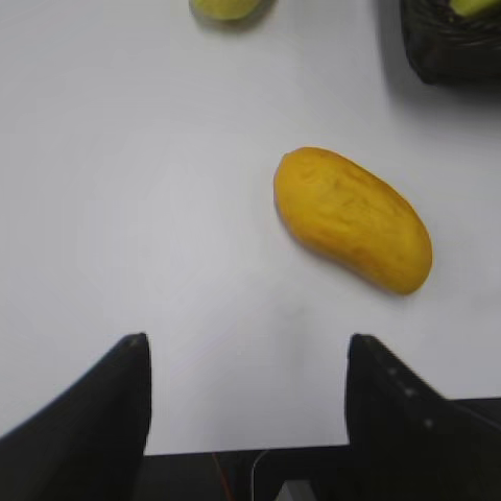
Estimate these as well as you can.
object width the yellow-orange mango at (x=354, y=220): 0.064 m
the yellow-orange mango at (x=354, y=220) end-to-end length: 0.120 m
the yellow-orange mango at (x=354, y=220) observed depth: 0.330 m
